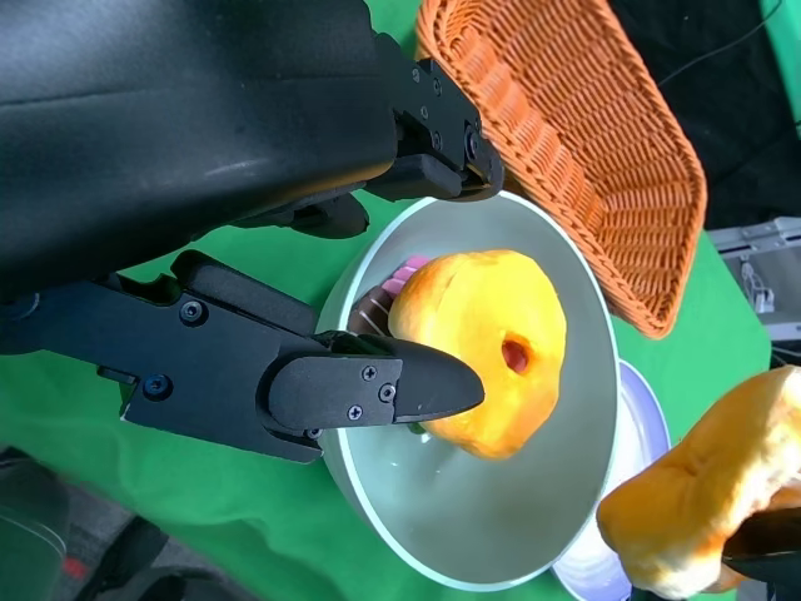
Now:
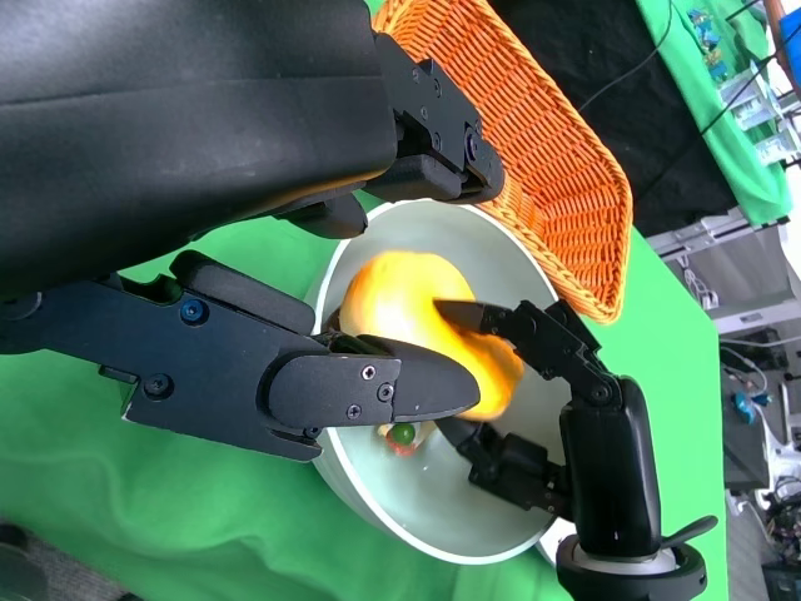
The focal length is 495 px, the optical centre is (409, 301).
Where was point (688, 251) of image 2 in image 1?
[754, 250]
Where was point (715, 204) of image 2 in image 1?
[794, 205]
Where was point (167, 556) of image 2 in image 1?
[170, 529]
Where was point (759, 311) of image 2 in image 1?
out of view
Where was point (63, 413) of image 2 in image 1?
[78, 379]
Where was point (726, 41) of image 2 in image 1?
out of view
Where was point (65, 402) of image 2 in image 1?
[81, 368]
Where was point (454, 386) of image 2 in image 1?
moved
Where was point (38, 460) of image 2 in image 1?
[51, 424]
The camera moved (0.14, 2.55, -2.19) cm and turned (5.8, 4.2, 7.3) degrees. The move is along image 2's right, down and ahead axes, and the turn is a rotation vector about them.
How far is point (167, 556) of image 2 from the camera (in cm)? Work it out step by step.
Same point in image 1: (170, 529)
Lens distortion: small
With the camera's turn undone = (170, 529) rotated by (-5.8, -4.2, -7.3) degrees = (146, 638)
Shift in y = 638 − 556 = 82 px
Pixels from centre = 638 − 301 = 337 px
Depth = (focal length × move down − pixels from centre × move ahead) ÷ shift = (495 × 2.55 − 337 × (-2.19)) ÷ 82 = (1262.25 − (-738.03)) ÷ 82 = 2000.28 ÷ 82 = 24.4 cm
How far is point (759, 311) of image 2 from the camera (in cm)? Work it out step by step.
Same point in image 1: out of view, so can't triangulate
Estimated depth ≈ 120.3 cm
